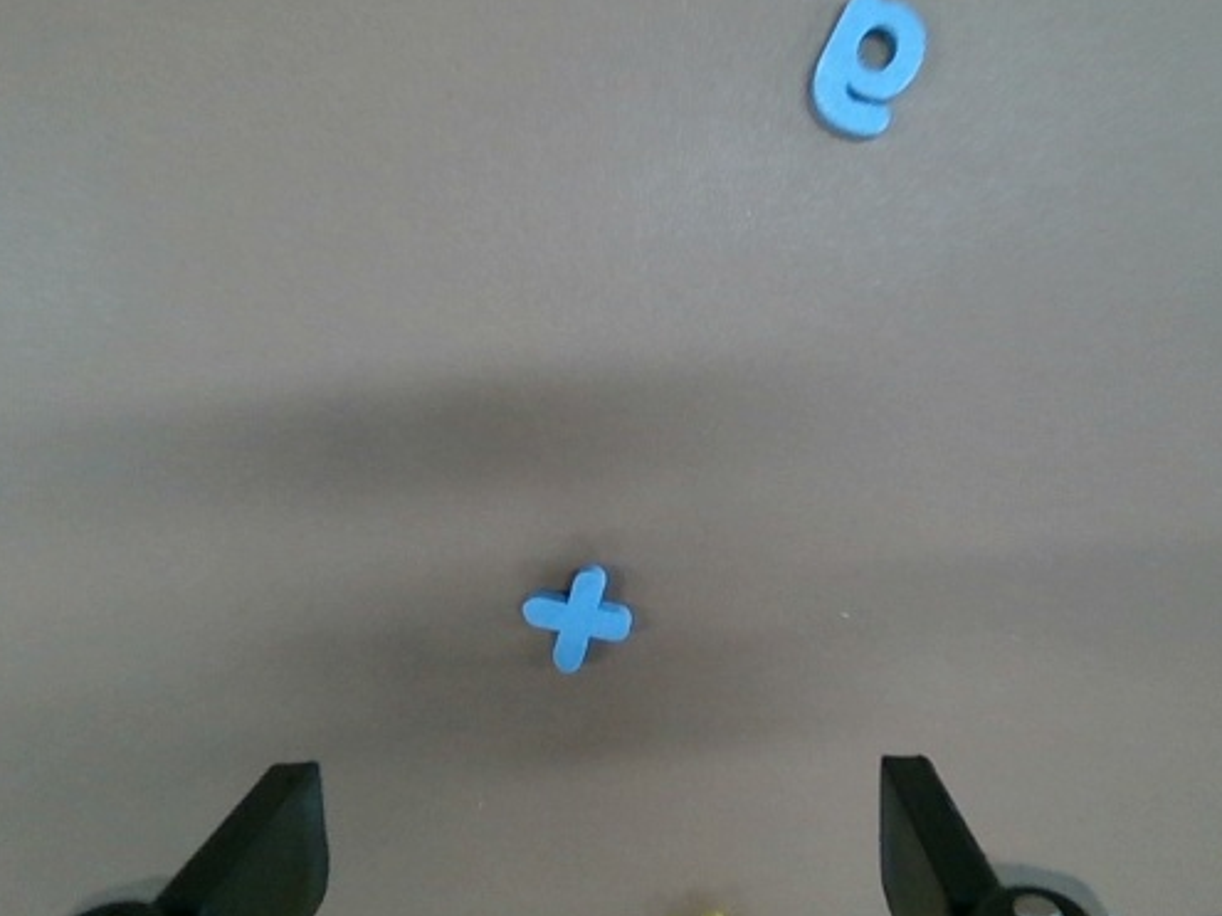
Measure longest side of the blue letter at (852,92).
About 1.4 inches.

Tell me if the blue letter at (852,92) would slide into a 0.4 inches opening without touching the sides. Return a boolean.
False

How far does the camera sit from the blue letter at (852,92)?
About 9.7 inches.

